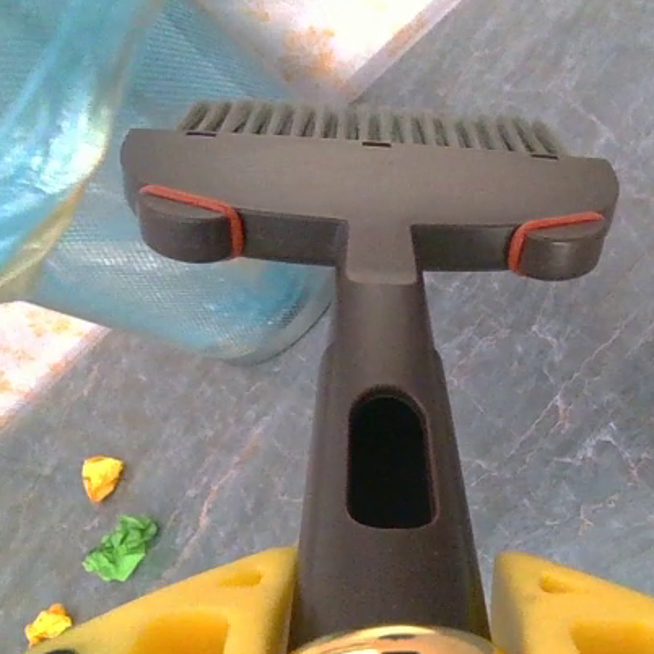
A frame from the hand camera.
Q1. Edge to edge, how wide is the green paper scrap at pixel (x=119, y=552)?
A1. 0.034 m

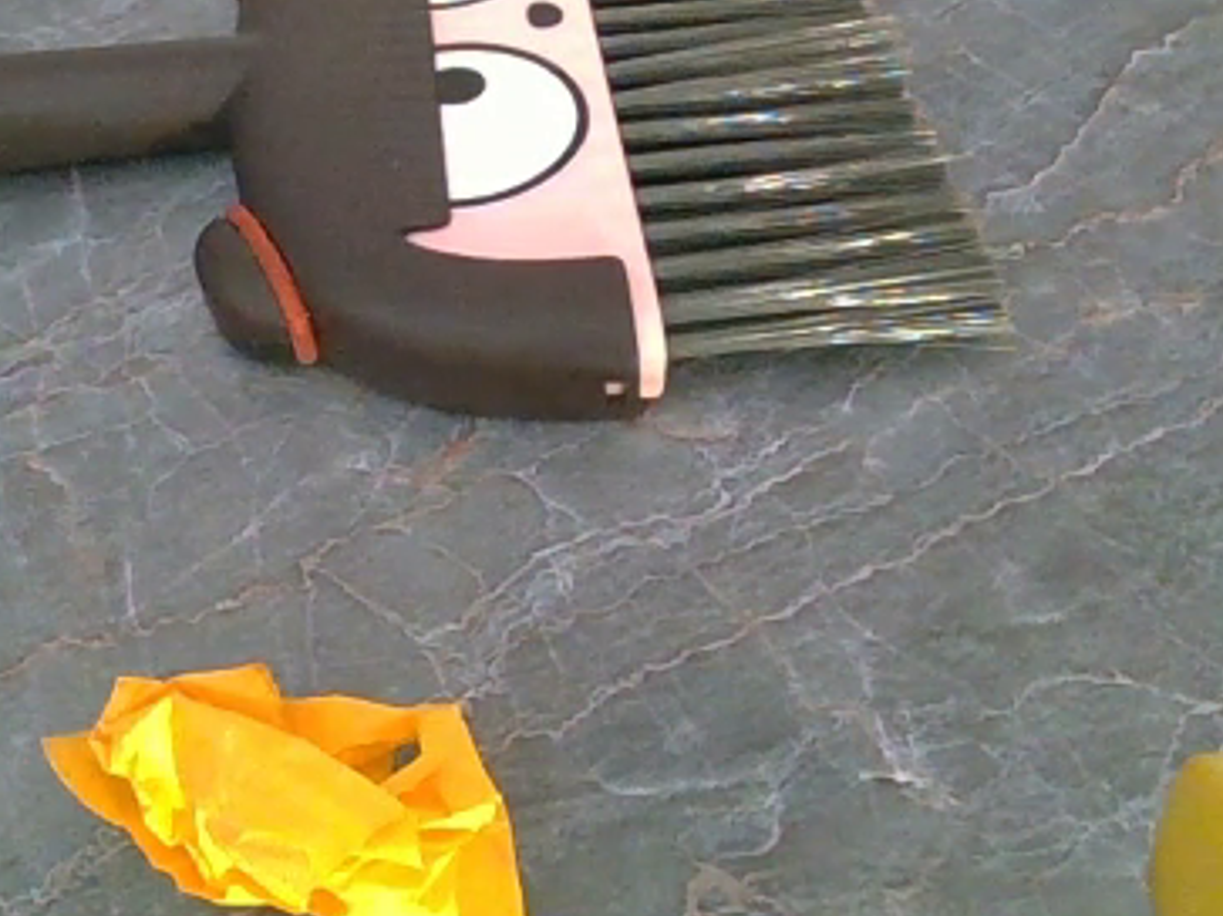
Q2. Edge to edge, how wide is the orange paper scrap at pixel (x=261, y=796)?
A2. 0.023 m

